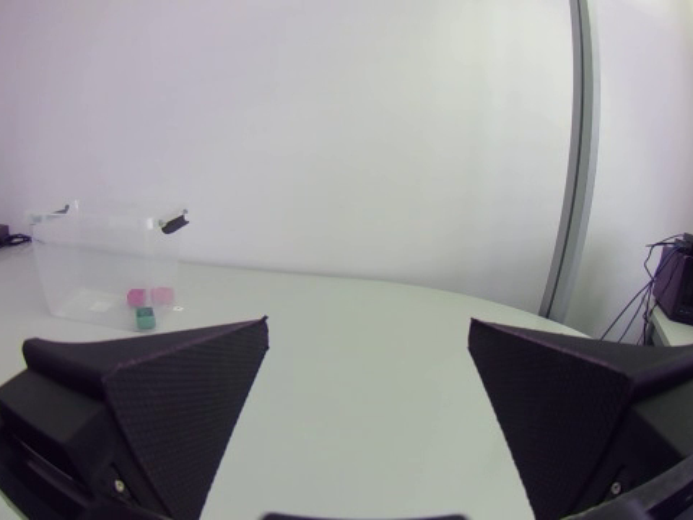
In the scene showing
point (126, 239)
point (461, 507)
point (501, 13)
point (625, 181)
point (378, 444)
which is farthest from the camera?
point (625, 181)

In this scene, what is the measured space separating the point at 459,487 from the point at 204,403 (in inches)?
10.83

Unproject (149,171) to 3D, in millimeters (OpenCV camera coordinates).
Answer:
(-522, -223, 728)

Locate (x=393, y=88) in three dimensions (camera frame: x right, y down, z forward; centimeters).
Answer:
(10.9, -41.6, 71.7)

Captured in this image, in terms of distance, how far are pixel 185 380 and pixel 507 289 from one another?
3.189 ft

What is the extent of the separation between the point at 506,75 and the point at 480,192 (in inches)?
13.60

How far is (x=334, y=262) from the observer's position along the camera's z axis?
2.708 ft

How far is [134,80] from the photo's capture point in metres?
0.651

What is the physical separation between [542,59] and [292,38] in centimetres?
70.9

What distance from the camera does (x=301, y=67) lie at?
2.257 feet

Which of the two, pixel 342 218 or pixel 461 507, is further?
pixel 342 218

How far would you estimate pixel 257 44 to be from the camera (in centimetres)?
66.0

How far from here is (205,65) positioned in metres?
0.665

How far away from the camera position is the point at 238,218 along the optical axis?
2.563 ft

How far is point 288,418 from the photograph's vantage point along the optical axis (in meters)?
0.320

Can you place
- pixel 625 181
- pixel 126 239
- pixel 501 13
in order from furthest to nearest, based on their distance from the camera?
pixel 625 181 > pixel 501 13 > pixel 126 239

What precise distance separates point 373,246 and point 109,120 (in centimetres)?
82.3

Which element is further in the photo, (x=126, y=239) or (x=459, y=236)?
(x=459, y=236)

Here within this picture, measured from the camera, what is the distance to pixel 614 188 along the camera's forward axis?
0.837 meters

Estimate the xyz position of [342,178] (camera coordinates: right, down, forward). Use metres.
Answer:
(-0.010, -0.195, 0.772)

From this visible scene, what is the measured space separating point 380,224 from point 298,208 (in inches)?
8.11

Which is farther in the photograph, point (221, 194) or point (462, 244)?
point (462, 244)

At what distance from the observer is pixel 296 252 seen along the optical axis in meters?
0.813
